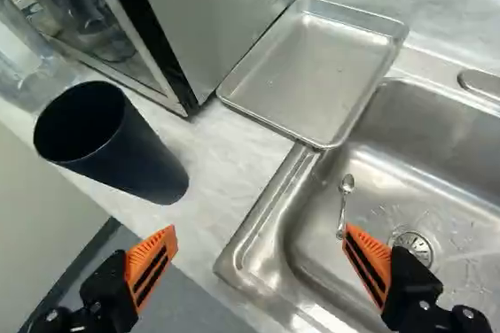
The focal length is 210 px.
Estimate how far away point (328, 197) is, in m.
0.498
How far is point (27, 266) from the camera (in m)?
0.923
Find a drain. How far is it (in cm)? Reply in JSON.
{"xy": [412, 241], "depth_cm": 46.1}
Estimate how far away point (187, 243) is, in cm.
29.9
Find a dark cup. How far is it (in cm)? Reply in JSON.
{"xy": [91, 132], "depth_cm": 23.3}
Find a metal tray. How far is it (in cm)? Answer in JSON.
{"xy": [306, 80], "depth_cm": 37.4}
